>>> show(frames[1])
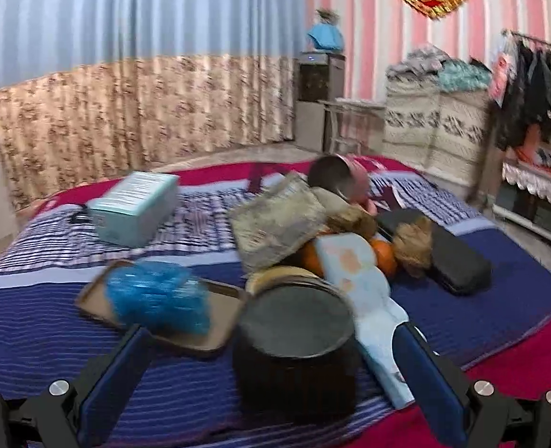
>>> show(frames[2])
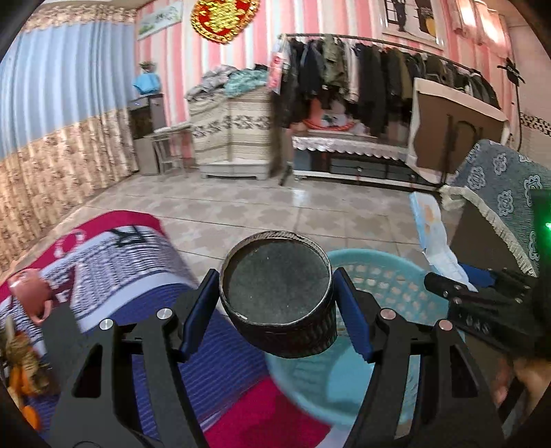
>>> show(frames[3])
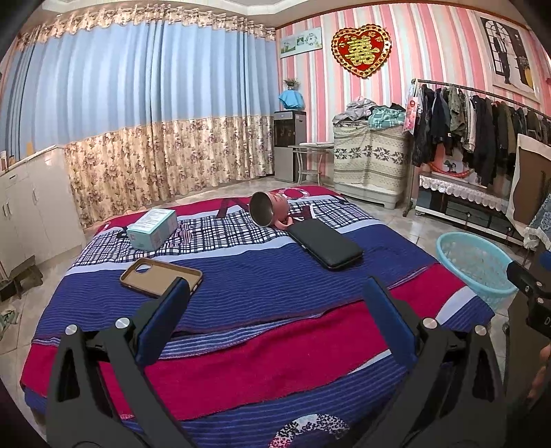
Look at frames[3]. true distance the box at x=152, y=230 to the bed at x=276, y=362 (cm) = 33.2
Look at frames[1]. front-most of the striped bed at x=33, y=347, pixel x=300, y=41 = striped bed at x=33, y=347
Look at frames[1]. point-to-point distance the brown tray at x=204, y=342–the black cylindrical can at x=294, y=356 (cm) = 10.6
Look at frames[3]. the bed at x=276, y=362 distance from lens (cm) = 18.1
